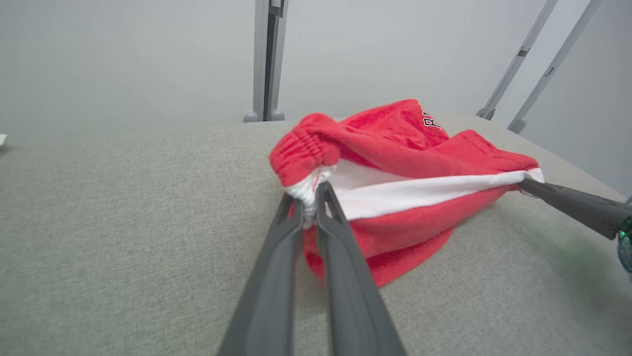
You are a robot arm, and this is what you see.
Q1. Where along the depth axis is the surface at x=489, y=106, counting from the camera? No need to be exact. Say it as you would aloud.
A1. forty-five inches

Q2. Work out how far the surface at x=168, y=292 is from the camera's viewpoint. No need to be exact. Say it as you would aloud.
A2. six inches

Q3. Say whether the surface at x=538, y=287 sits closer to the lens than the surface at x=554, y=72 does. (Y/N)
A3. Y

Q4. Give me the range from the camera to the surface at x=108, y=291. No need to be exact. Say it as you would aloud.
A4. six inches

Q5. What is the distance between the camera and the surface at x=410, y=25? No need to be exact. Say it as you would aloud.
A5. twenty-seven inches

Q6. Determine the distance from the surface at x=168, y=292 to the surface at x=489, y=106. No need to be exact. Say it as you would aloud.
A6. fifty-five inches

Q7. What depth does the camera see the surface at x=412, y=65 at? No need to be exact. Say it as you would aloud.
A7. thirty-one inches

